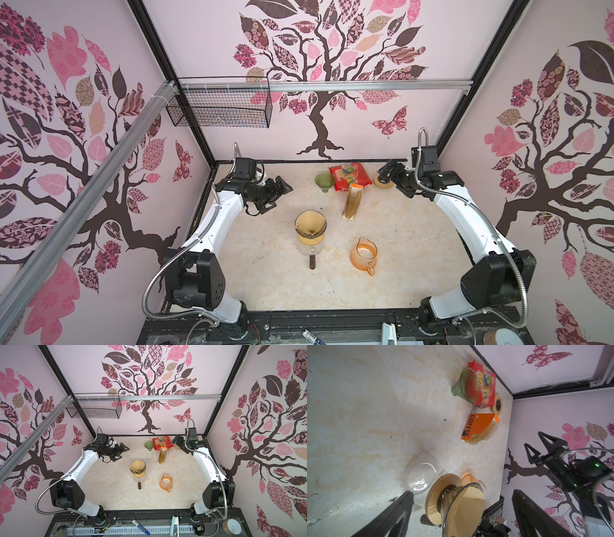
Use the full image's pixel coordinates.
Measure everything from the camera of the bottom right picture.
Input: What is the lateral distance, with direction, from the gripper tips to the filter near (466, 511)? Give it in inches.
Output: right by 0.5
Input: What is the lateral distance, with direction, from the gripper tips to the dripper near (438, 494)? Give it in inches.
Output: left by 1.8
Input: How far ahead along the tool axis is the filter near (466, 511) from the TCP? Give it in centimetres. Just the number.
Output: 7.9
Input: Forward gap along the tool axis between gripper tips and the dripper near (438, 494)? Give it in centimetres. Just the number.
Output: 8.6
